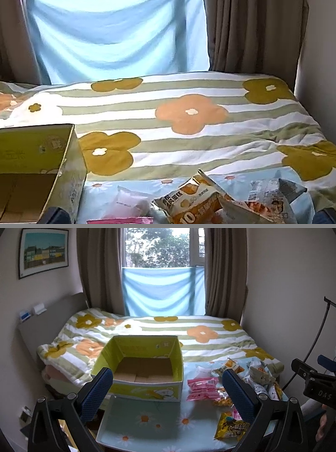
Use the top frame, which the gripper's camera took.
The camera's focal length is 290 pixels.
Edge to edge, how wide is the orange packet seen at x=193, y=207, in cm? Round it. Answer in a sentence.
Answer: Edge to edge, the orange packet seen at x=193, y=207 spans 11 centimeters.
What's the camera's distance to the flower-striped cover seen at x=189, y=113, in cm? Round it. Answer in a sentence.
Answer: The flower-striped cover seen at x=189, y=113 appears at a camera distance of 116 centimeters.
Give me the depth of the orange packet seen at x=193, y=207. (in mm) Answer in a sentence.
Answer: Looking through the camera, the orange packet seen at x=193, y=207 is about 464 millimeters away.
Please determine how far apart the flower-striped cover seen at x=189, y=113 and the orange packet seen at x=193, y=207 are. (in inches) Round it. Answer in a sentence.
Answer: The distance separating the flower-striped cover seen at x=189, y=113 and the orange packet seen at x=193, y=207 is roughly 28 inches.
